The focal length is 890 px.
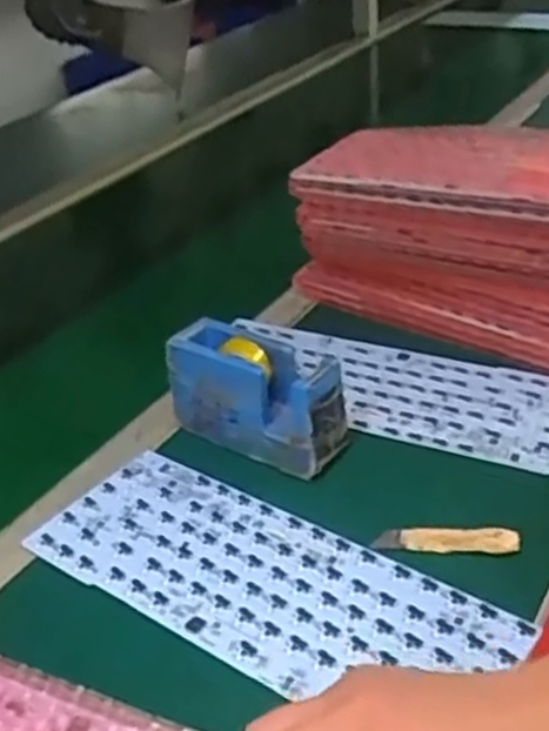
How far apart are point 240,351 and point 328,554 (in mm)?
160

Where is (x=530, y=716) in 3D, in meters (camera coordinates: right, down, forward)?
(0.101, 0.138, 0.350)

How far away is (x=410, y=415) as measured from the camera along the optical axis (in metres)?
0.684

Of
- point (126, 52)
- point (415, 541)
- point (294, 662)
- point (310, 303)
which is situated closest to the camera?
point (294, 662)

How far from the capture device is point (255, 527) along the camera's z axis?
587mm

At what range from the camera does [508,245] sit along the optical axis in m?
0.700

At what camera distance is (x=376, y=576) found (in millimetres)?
545

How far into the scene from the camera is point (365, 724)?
344 mm

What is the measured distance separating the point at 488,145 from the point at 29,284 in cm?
92.8

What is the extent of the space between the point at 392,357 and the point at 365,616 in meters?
0.286

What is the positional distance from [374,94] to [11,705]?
1.840 metres

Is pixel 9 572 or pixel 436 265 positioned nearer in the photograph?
pixel 9 572

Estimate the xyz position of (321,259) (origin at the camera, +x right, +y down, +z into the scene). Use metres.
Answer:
(0.043, -0.097, 0.821)

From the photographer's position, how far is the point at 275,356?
2.100 feet

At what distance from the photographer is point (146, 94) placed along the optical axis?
1522 millimetres

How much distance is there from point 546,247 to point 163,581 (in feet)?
1.232

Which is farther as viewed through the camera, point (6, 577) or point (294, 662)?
point (6, 577)

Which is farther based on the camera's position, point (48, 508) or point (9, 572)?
point (48, 508)

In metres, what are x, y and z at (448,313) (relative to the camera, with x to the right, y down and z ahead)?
(0.149, -0.045, 0.772)

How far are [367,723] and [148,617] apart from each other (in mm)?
216

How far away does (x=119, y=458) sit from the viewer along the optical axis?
0.671 metres

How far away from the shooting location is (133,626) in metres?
0.525

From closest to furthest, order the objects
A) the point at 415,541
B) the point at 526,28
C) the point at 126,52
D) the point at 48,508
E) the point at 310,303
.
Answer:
1. the point at 415,541
2. the point at 48,508
3. the point at 310,303
4. the point at 126,52
5. the point at 526,28
